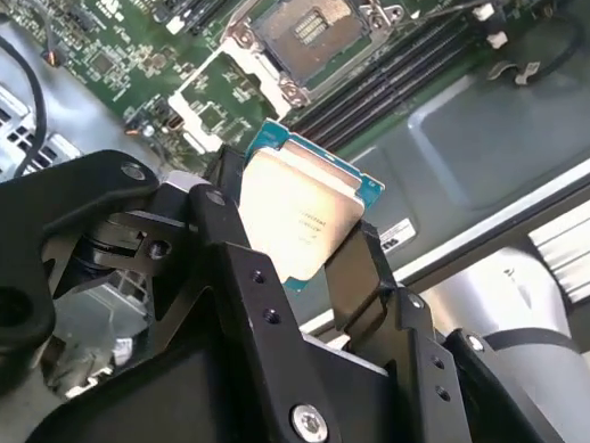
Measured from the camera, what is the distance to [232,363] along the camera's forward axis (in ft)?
0.24

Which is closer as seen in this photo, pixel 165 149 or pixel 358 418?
pixel 358 418

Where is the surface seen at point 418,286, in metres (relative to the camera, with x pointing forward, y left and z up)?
(0.218, -0.059, -0.031)

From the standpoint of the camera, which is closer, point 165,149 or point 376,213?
point 376,213

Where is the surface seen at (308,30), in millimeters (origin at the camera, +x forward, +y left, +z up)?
(286, -8, 122)

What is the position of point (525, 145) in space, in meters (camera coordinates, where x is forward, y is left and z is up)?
(0.232, -0.117, 0.039)

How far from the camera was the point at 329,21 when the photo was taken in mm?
284

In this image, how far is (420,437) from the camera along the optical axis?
7.4 cm

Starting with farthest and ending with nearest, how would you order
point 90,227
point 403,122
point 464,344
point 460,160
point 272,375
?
1. point 403,122
2. point 460,160
3. point 464,344
4. point 90,227
5. point 272,375

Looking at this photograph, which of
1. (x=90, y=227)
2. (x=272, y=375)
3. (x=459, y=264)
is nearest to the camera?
(x=272, y=375)

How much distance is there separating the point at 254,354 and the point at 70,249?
0.04m

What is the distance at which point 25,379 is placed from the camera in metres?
0.06

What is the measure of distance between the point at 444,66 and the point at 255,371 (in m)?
0.29

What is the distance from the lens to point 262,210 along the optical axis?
0.14 meters

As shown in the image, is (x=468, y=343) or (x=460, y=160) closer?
(x=468, y=343)

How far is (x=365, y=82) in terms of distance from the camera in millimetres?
308

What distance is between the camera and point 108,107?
1.026 feet

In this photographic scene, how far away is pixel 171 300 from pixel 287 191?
0.06m

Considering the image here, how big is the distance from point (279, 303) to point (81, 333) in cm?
28.1

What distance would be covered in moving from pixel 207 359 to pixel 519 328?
342mm

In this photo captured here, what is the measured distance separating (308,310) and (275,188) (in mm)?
117

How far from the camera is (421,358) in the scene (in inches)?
3.65

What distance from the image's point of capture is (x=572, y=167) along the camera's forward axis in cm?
18.8
